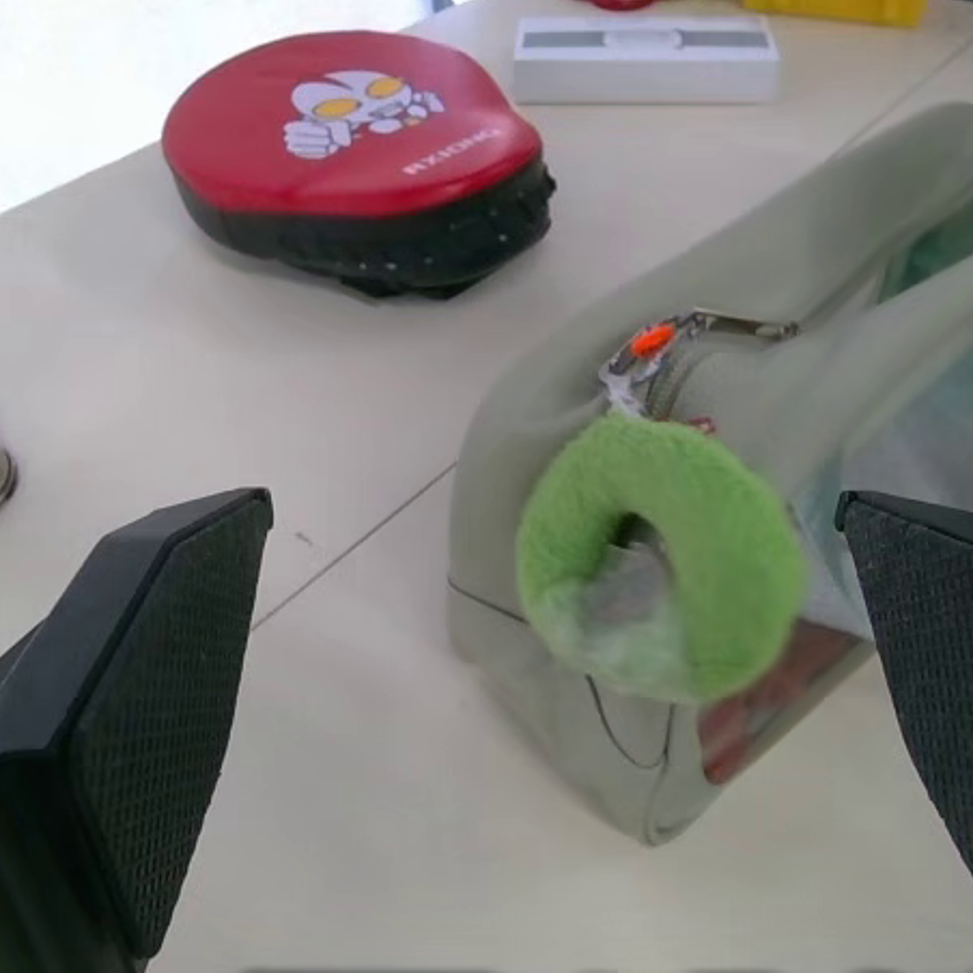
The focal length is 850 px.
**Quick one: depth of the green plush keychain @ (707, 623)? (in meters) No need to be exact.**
0.17 meters

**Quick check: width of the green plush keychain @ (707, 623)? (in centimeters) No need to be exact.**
6 centimeters

